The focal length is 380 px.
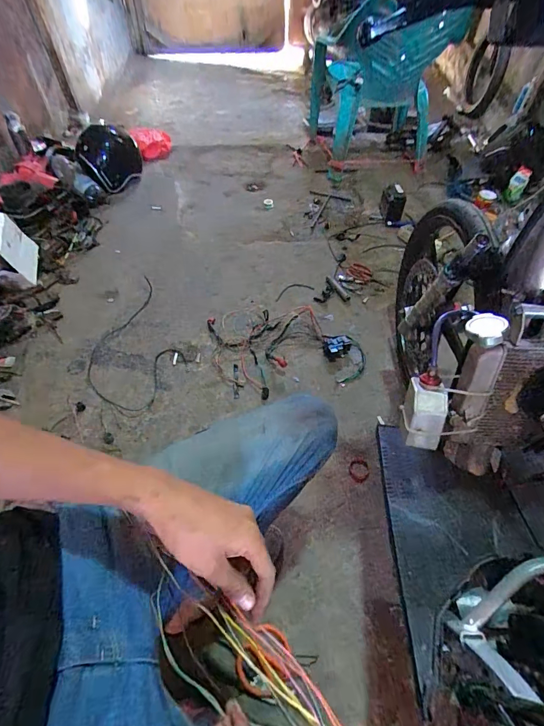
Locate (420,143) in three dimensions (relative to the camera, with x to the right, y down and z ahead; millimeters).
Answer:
(711, -1053, 1787)

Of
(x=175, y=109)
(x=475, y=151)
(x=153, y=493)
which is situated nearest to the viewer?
(x=153, y=493)

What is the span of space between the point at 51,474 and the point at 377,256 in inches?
53.40

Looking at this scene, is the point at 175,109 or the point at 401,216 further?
the point at 175,109

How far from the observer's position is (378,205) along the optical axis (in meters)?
1.555

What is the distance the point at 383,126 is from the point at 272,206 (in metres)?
0.999

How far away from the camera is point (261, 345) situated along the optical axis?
1.180 m

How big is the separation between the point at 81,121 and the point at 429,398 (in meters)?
2.631

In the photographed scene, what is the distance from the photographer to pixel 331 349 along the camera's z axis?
115.8 cm

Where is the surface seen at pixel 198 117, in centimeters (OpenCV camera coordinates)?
(-46.8, -157.7, 242.1)

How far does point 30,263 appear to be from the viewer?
1.265 metres

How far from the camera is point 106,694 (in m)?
0.369

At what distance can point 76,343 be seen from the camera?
1177 mm

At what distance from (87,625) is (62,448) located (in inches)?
6.93

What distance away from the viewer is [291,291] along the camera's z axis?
4.420 feet

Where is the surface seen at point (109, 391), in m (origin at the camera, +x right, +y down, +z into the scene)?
(-0.473, 0.082, 1.126)

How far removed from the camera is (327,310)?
132.7cm

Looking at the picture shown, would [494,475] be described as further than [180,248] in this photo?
No

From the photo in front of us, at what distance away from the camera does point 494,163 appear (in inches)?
65.38

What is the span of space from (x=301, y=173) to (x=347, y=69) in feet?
1.599

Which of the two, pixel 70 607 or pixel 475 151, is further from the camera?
pixel 475 151

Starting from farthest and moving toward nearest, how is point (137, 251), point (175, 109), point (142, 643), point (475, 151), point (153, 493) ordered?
point (175, 109) > point (475, 151) > point (137, 251) > point (142, 643) > point (153, 493)

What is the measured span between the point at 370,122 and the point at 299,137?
15.52 inches
